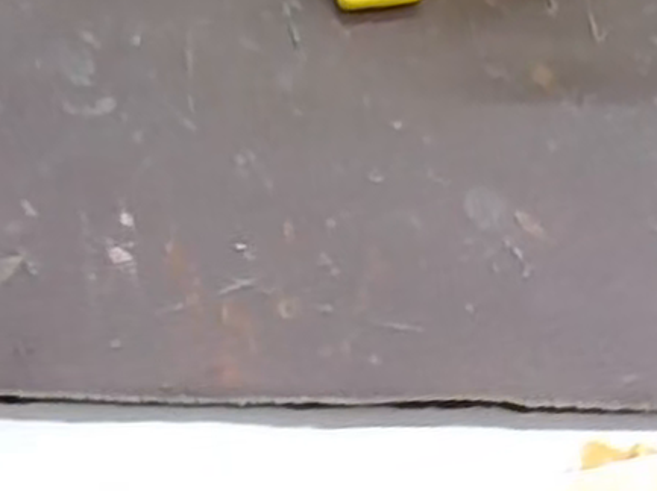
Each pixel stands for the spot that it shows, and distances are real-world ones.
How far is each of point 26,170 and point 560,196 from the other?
0.088 meters

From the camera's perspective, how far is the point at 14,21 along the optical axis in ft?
0.652

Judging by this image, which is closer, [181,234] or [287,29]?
[181,234]

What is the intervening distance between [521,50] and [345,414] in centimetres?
7.9

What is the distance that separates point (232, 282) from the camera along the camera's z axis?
0.177 metres

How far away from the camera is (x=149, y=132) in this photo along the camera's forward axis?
0.623ft

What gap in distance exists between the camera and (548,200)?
0.192 meters

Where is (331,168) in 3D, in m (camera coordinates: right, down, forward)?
(0.000, -0.013, 0.190)

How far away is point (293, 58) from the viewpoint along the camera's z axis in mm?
201

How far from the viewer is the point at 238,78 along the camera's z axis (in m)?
0.198

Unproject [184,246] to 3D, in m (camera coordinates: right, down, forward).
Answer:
(-0.023, 0.000, 0.179)

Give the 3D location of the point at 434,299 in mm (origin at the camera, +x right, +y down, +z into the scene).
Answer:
(16, 8, 179)

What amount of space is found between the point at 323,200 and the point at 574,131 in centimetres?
4.7

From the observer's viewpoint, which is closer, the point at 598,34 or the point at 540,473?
the point at 540,473

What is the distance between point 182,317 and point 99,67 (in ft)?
0.168

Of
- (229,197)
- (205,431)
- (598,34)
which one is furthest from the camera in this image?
(598,34)

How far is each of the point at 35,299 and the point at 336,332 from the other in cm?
4.6

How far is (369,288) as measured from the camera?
17.9 centimetres

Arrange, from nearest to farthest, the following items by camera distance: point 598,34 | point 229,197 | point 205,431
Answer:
point 205,431
point 229,197
point 598,34

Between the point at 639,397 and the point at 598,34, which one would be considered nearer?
the point at 639,397

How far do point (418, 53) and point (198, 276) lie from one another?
0.060 m

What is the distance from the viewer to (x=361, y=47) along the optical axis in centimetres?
20.4

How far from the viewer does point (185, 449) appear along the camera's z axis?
6.39 inches
